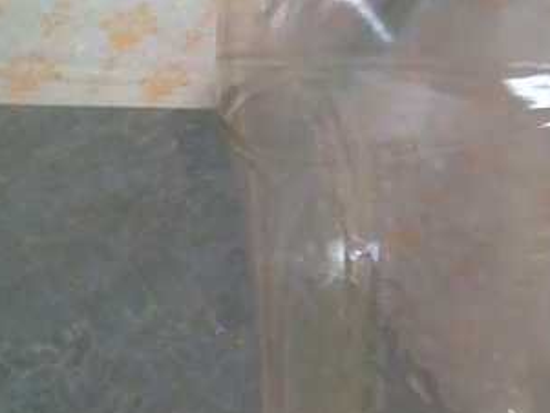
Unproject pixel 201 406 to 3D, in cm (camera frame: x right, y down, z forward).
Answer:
(-5.7, 15.8, 56.4)

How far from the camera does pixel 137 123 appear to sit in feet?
2.376

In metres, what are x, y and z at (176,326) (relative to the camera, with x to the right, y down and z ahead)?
(-0.080, 0.099, 0.599)

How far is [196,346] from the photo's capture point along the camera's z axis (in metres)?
0.598

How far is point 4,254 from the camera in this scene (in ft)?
1.799

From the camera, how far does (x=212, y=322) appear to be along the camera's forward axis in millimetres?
624

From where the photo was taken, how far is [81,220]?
24.01 inches

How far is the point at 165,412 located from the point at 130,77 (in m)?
0.318

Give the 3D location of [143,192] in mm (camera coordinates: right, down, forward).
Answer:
(-117, -11, 669)

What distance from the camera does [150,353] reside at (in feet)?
1.862

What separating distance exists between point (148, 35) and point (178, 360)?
0.287 m

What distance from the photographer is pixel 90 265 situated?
1.922 feet

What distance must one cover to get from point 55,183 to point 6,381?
0.186 m

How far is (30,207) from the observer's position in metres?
0.589

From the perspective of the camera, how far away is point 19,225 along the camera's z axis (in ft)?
1.877
